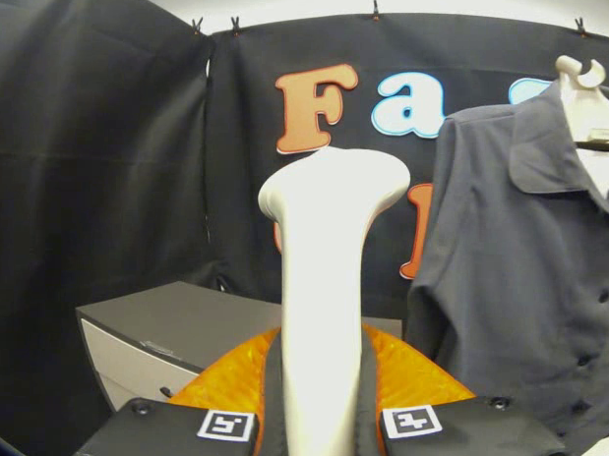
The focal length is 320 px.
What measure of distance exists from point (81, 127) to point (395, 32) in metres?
1.056

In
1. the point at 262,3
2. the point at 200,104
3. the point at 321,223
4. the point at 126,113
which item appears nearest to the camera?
the point at 321,223

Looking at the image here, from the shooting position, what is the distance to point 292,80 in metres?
1.025

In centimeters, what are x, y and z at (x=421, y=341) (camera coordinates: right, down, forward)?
(13.3, 15.5, 33.7)

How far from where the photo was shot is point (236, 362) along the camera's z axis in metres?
0.106

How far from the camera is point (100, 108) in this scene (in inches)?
27.67

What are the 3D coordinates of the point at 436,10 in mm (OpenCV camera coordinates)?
(488, -921, 859)

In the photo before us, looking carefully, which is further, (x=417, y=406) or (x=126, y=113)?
(x=126, y=113)

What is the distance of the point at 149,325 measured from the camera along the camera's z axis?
0.498 meters

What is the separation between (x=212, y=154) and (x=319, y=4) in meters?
0.863

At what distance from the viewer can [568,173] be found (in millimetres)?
259

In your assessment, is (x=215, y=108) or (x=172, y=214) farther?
(x=215, y=108)

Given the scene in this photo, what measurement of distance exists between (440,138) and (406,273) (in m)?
0.645

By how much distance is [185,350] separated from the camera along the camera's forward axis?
1.434ft

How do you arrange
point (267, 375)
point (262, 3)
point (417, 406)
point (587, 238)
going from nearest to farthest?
1. point (417, 406)
2. point (267, 375)
3. point (587, 238)
4. point (262, 3)

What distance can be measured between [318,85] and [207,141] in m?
0.479

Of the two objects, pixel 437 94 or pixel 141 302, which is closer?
pixel 141 302

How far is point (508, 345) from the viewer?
0.290 m

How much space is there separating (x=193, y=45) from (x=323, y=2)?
0.586 metres

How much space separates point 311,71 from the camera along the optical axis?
39.44 inches

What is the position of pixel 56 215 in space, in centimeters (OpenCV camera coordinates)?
(-62.1, -1.4, 63.1)

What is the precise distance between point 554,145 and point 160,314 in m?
0.687

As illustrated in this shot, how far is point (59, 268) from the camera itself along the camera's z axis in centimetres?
64.3
